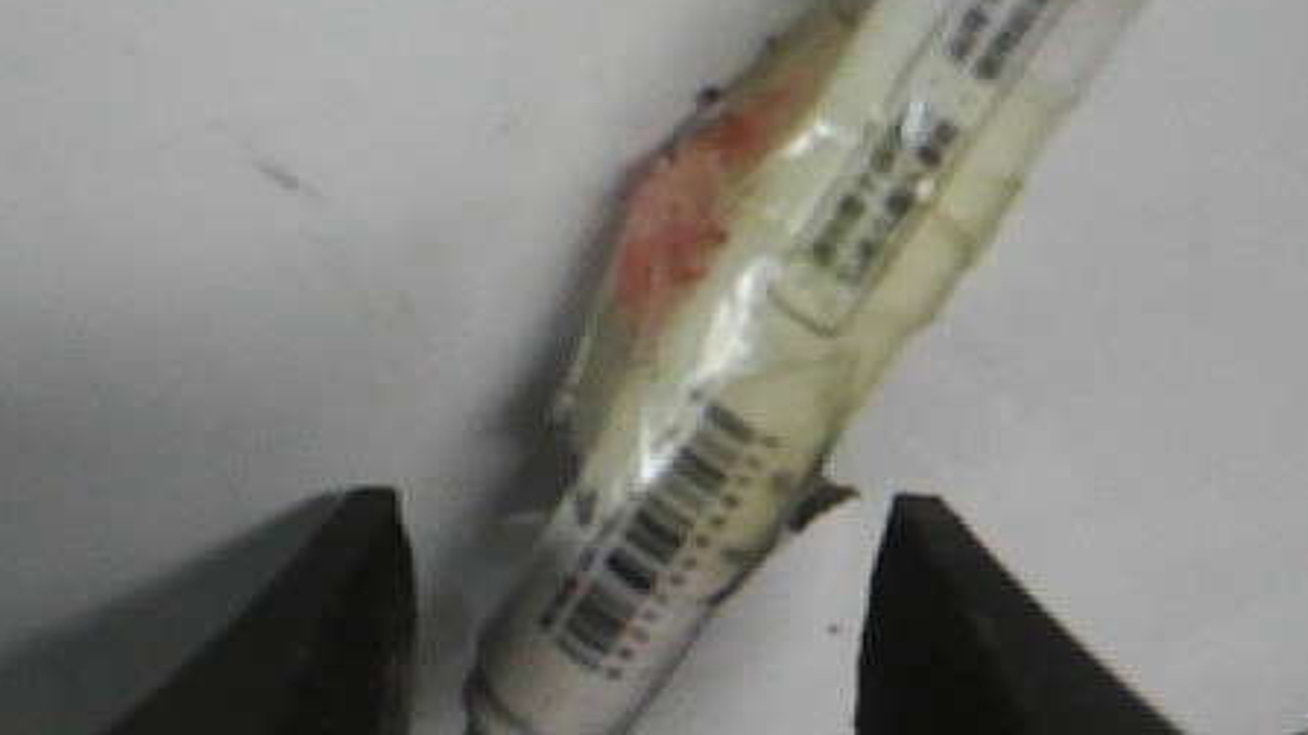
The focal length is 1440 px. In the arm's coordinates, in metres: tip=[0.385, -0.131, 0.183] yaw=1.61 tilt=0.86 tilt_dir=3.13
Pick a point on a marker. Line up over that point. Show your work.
Marker: at (809, 221)
Going straight down, the gripper lands at: (646, 594)
Gap right in the picture ~ 0.008 m
Gap up in the picture ~ 0.020 m
Picture right, in the arm's axes = (cos(yaw), sin(yaw)) = (cos(1.61), sin(1.61)) = (-0.039, 0.999)
Picture up, in the arm's axes = (-sin(yaw), cos(yaw)) = (-0.999, -0.039)
Move = gap right * picture right + gap up * picture up = 0.008 * (-0.039, 0.999) + 0.020 * (-0.999, -0.039) = (-0.020, 0.007) m
Target = tip + move = (0.385, -0.131) + (-0.020, 0.007) = (0.365, -0.124) m
Distance to move = sqrt((-0.020)**2 + 0.007**2) = 0.021 m
Already lined up (within 0.02 m)? 0.021 >= 0.02, so no
